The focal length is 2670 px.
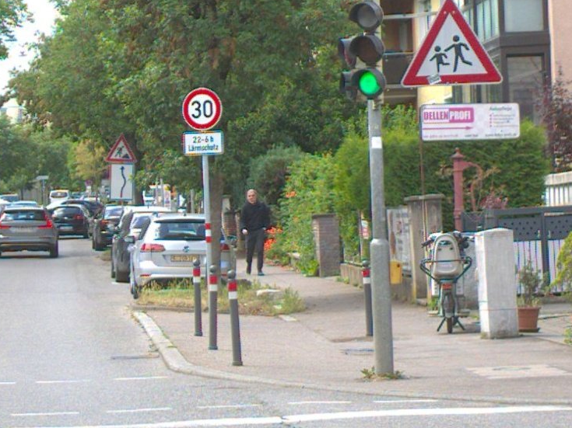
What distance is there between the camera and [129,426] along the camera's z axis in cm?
1911

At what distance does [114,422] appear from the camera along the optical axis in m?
19.5

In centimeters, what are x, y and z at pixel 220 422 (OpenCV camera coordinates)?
(-47, 150, 1928)

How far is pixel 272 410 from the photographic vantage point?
67.0 ft

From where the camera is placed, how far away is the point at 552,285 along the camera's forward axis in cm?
3005

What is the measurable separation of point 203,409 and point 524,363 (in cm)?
562

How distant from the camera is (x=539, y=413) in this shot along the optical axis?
1968 cm

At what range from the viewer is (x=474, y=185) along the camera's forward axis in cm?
3969

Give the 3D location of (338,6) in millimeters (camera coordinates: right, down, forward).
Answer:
(760, -2951, 38236)

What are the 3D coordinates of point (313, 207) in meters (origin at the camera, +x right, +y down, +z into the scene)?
(0.64, -0.17, 62.50)

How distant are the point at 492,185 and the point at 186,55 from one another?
493cm

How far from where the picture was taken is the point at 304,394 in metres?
21.9

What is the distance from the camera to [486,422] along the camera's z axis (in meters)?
18.9

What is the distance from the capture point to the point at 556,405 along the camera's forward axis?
66.1 feet
